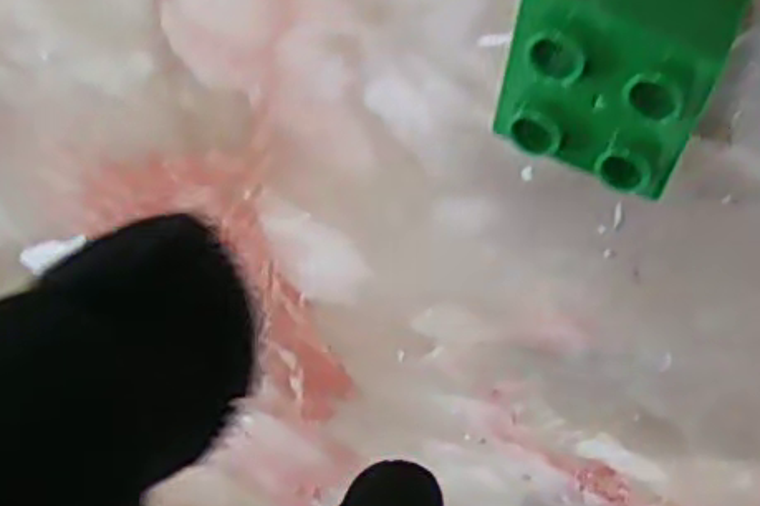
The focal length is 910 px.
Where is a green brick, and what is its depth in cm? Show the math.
Pixel: (626, 30)
Opposite edges: (516, 20), (709, 100)
Size in pixels = √((709 − 516)² + (100 − 20)²) = 209 px
True size ≈ 3.2 cm
Distance from the camera = focal length × true size ÷ size in pixels = 910 × 3.2 ÷ 209 = 13.9 cm
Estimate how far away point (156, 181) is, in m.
0.23
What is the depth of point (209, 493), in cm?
42.0
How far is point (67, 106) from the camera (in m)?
0.22
